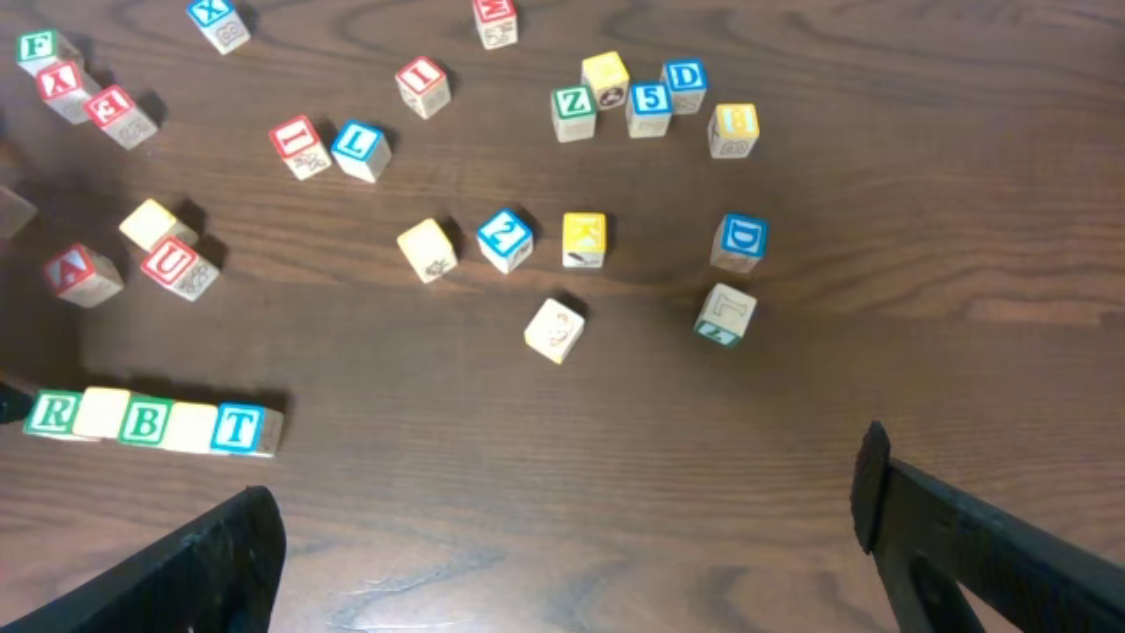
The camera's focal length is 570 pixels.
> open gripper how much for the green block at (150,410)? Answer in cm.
Around 2.8 cm.
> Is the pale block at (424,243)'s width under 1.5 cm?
No.
